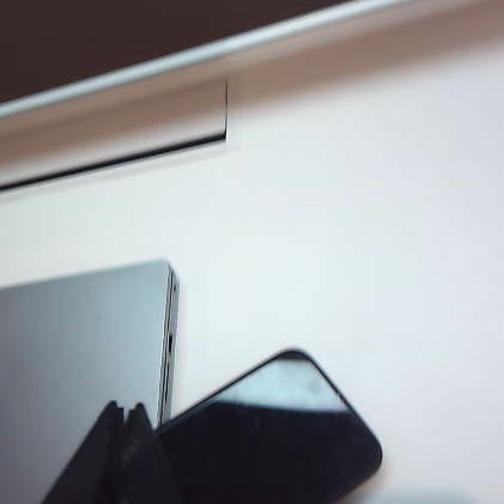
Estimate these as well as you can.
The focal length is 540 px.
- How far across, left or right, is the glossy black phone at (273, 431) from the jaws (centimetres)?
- Right 5.8 centimetres
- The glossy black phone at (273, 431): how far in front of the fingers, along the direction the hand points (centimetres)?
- Around 13.2 centimetres
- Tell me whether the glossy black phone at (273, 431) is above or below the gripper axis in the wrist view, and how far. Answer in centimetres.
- Down 17.5 centimetres
